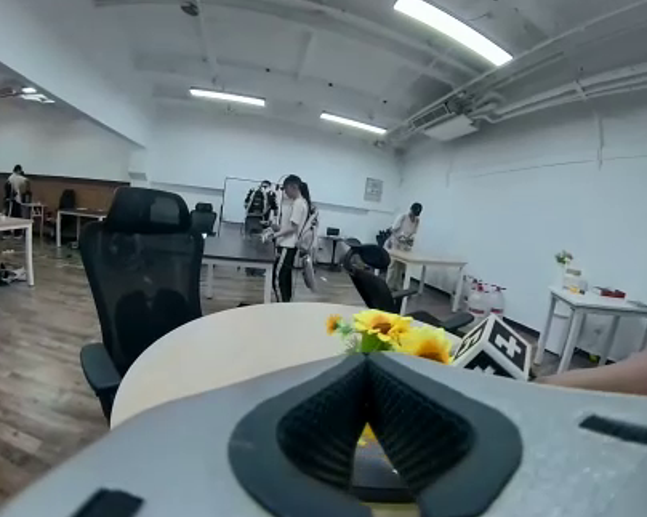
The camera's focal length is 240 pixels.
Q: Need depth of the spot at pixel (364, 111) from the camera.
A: Roughly 438 centimetres from the viewpoint.
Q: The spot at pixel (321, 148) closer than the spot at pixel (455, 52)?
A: No
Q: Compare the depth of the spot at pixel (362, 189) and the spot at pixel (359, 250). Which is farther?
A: The spot at pixel (362, 189) is the more distant one.
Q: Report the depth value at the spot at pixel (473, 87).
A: It's roughly 258 centimetres from the lens.
